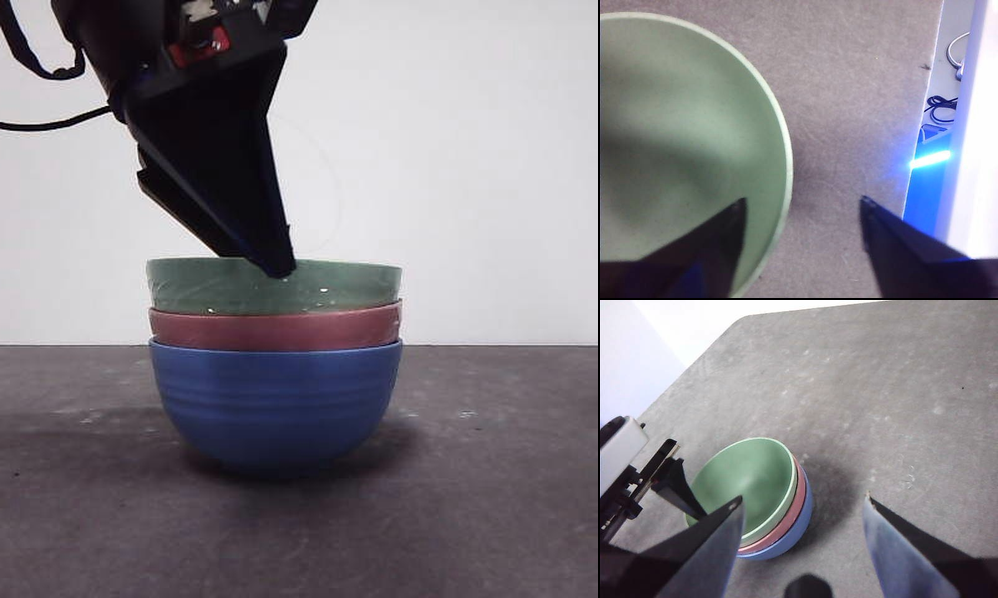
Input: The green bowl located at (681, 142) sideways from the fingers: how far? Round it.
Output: left by 4 inches
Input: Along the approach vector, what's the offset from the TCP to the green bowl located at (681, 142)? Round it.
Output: around 4 inches
